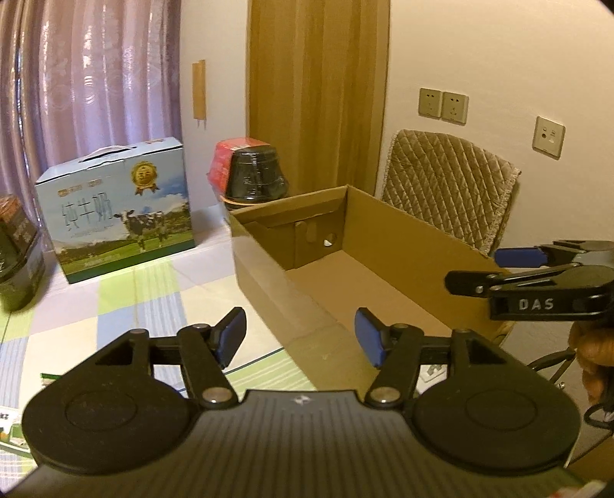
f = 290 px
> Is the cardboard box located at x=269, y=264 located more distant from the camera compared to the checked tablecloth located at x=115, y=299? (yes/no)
No
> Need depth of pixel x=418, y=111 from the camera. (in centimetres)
Approximately 77.9 centimetres
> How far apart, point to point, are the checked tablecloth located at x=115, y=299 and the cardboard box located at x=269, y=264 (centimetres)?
Approximately 29.2 centimetres
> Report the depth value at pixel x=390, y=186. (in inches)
Approximately 34.6 inches
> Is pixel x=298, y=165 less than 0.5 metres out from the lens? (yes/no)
No
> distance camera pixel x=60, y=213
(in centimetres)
Approximately 34.2 centimetres
